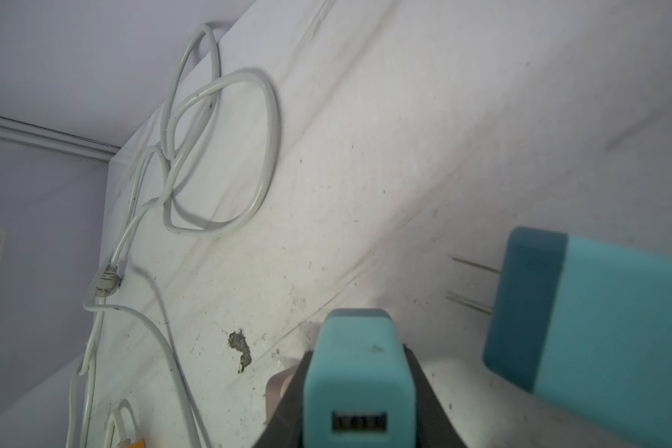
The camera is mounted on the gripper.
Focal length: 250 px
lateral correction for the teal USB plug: Right 0.1 centimetres.
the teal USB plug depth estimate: 5.7 centimetres.
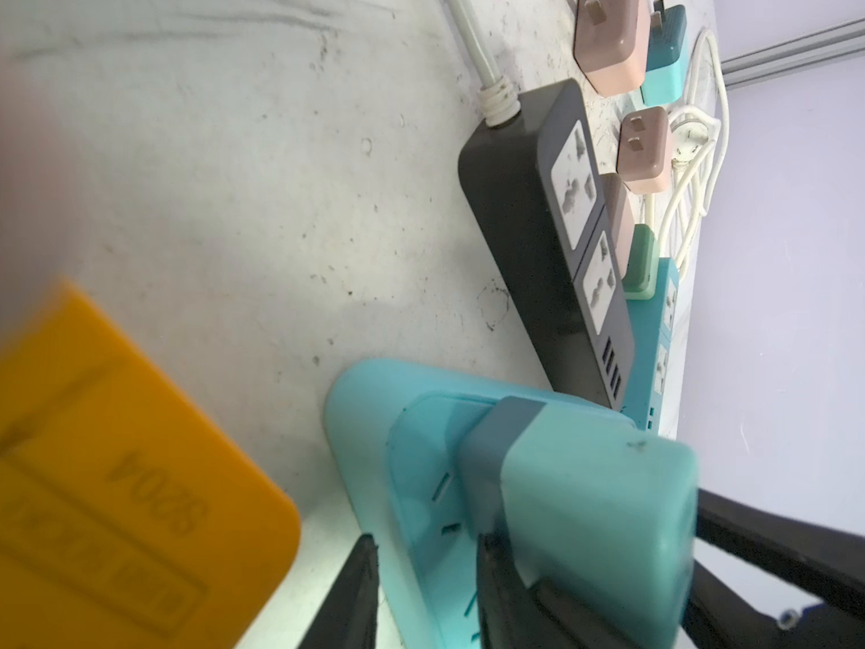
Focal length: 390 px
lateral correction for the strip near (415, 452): Left 0.4 centimetres.
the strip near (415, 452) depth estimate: 9.1 centimetres.
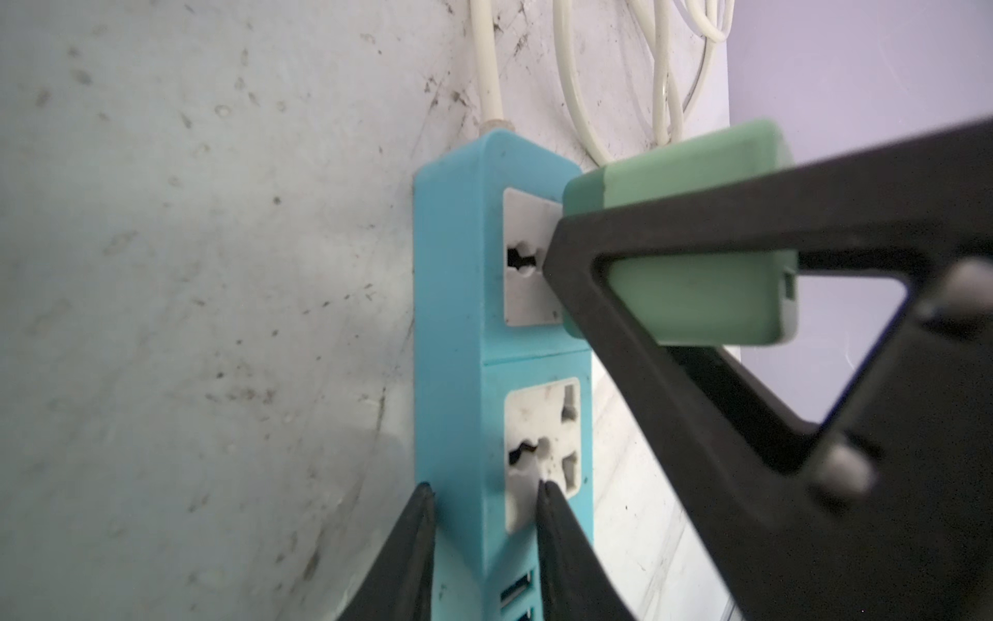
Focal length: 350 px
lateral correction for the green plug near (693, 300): Right 4.0 centimetres.
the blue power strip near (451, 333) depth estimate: 9.3 centimetres.
